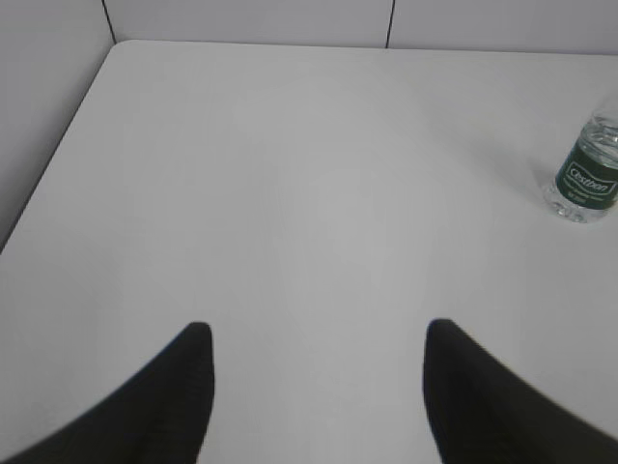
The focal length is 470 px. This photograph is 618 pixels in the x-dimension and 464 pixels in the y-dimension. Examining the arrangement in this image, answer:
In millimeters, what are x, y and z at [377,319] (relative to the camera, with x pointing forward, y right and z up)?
(391, 56, -85)

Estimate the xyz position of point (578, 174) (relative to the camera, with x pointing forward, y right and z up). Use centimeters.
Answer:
(44.8, 25.2, 3.9)

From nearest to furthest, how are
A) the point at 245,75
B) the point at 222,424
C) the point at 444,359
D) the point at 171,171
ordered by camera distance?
the point at 444,359 → the point at 222,424 → the point at 171,171 → the point at 245,75

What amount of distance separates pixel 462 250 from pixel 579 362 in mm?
127

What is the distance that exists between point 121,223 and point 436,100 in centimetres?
40.7

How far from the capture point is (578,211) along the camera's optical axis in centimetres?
46.7

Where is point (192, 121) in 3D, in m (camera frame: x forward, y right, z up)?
(0.567, -0.139, 0.113)

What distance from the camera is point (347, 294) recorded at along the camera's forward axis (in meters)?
0.407

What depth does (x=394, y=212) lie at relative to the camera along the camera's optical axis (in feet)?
1.554

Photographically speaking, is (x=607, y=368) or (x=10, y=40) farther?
(x=10, y=40)

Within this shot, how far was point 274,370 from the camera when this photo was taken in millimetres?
359

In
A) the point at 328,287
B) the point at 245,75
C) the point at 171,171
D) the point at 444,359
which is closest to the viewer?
the point at 444,359

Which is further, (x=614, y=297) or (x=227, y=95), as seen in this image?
(x=227, y=95)

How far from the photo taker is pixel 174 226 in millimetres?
455

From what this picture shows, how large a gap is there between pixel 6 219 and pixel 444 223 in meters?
0.429

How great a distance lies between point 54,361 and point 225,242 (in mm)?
164

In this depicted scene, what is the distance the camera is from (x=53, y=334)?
377mm

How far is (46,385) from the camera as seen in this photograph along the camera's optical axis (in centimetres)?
35.0

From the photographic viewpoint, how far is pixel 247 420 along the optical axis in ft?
1.098

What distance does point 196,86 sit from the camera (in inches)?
24.31

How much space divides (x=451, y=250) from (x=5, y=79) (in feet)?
1.502

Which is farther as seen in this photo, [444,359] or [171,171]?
[171,171]

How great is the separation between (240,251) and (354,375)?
152 mm
